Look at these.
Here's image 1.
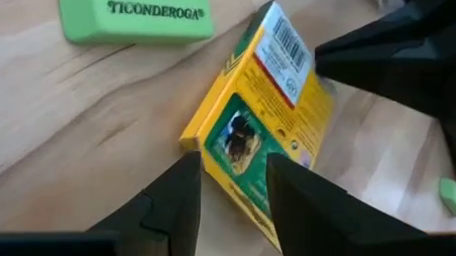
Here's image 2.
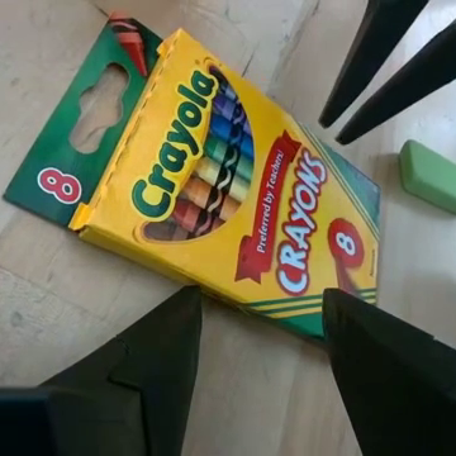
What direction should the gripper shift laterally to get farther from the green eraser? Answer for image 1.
Right

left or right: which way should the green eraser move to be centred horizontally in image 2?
Left

